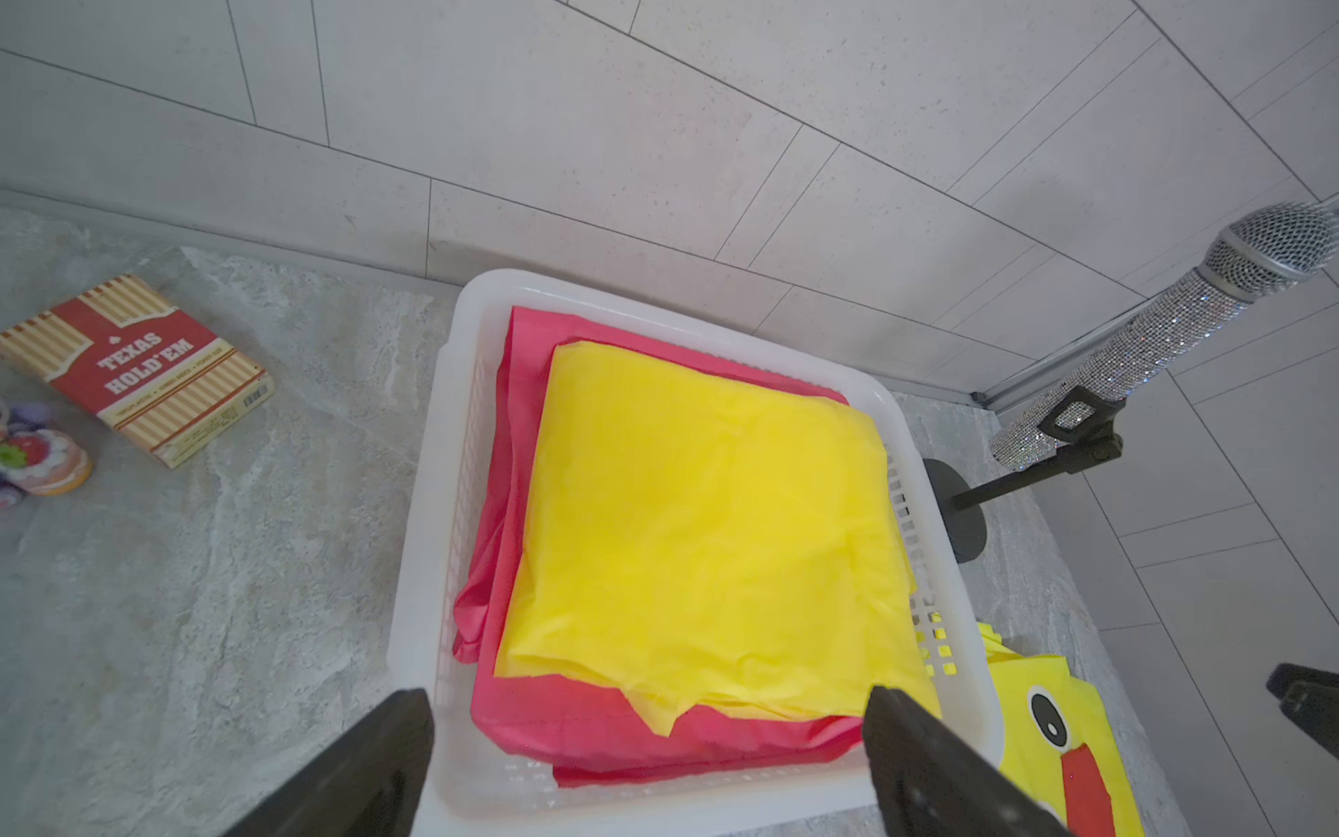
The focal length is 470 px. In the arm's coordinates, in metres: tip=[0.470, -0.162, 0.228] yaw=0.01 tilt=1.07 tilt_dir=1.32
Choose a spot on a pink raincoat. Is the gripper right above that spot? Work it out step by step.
Pink raincoat: pixel (579, 731)
Going straight down, the gripper lands at: (519, 717)
Error right in the image ≈ 0.027 m
Error up in the image ≈ -0.005 m
Image right, in the arm's axes = (cos(yaw), sin(yaw)) = (cos(0.01), sin(0.01)) = (1.000, 0.010)
Image up, in the arm's axes = (-sin(yaw), cos(yaw)) = (-0.010, 1.000)
Move = error right * image right + error up * image up = 0.027 * (1.000, 0.010) + (-0.005) * (-0.010, 1.000) = (0.027, -0.005) m
Goal = tip + move = (0.470, -0.162) + (0.027, -0.005) = (0.497, -0.167) m
Distance to move = sqrt(0.027^2 + (-0.005)^2) = 0.027 m
Lined up (within 0.02 m)? 0.027 >= 0.02, so no
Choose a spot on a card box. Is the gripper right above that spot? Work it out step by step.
Card box: pixel (137, 370)
Going straight down, the gripper lands at: (519, 717)
Error right in the image ≈ -0.211 m
Error up in the image ≈ 0.149 m
Image right, in the arm's axes = (cos(yaw), sin(yaw)) = (cos(0.01), sin(0.01)) = (1.000, 0.010)
Image up, in the arm's axes = (-sin(yaw), cos(yaw)) = (-0.010, 1.000)
Move = error right * image right + error up * image up = -0.211 * (1.000, 0.010) + 0.149 * (-0.010, 1.000) = (-0.212, 0.147) m
Goal = tip + move = (0.470, -0.162) + (-0.212, 0.147) = (0.258, -0.015) m
Distance to move = sqrt((-0.212)^2 + 0.147^2) = 0.258 m
Lined up (within 0.02 m)? 0.258 >= 0.02, so no
